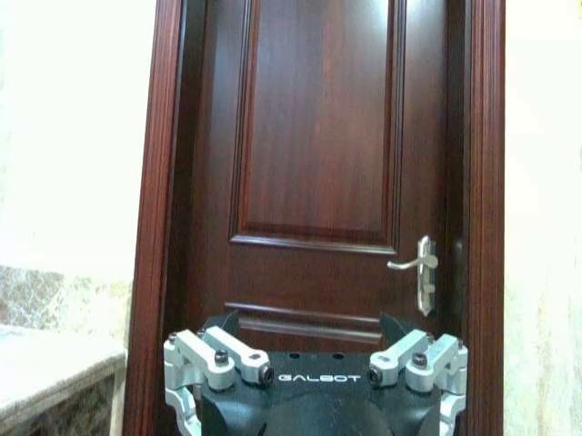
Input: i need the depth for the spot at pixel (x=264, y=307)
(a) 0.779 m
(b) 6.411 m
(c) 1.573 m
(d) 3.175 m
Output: (a) 0.779 m
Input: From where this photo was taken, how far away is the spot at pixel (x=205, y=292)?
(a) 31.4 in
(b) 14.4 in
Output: (a) 31.4 in
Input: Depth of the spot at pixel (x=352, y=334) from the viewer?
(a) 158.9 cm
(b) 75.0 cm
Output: (b) 75.0 cm
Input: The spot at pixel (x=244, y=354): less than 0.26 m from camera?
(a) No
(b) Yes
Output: (b) Yes
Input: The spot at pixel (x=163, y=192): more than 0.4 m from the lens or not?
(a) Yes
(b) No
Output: (a) Yes
